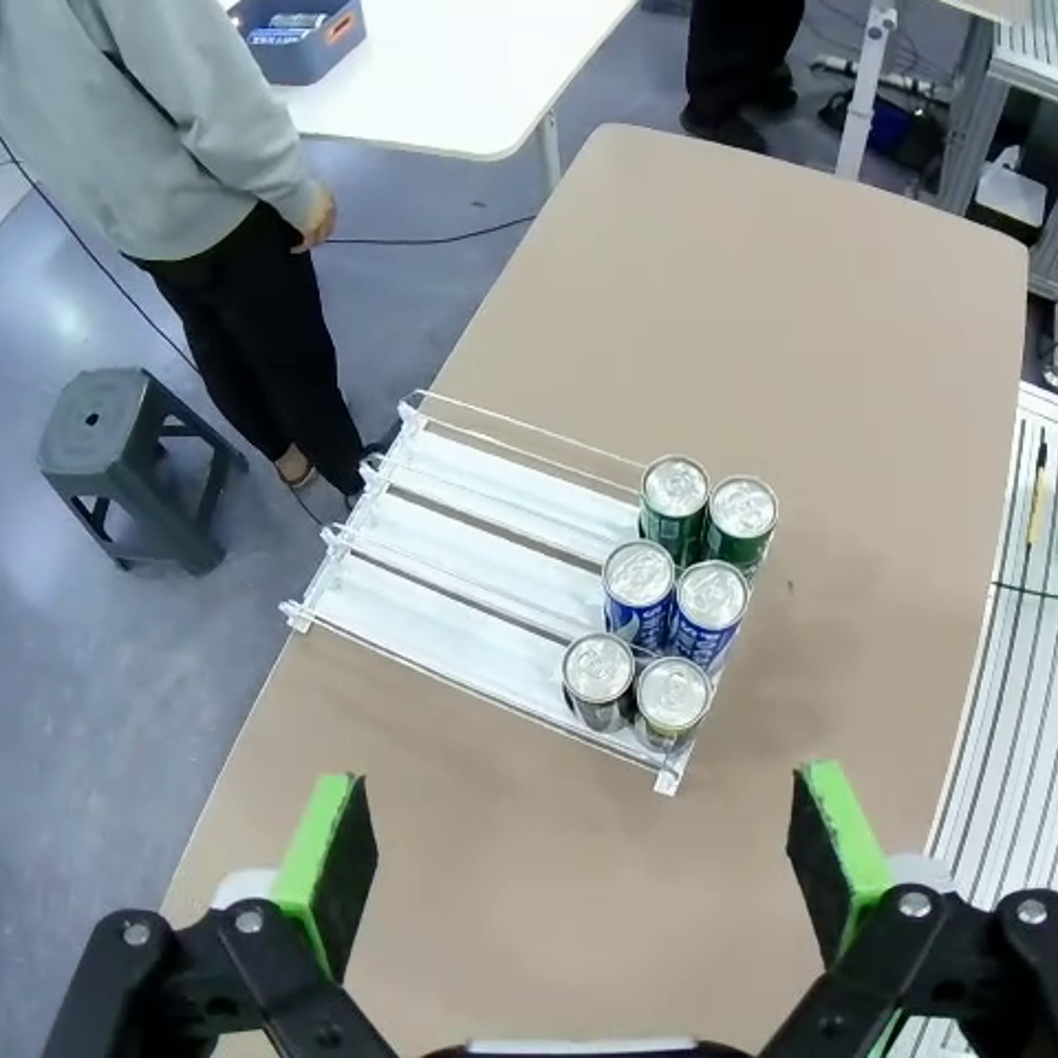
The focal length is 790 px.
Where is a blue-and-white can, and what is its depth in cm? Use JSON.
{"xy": [640, 574], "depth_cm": 56.2}
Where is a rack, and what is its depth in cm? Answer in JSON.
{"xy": [459, 571], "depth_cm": 71.7}
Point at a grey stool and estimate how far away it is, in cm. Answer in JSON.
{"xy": [102, 450], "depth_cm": 138.4}
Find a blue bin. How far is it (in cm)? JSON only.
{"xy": [303, 60], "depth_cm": 105.8}
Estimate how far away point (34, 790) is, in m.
1.486
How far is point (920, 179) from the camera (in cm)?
219.6
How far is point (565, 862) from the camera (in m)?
0.612
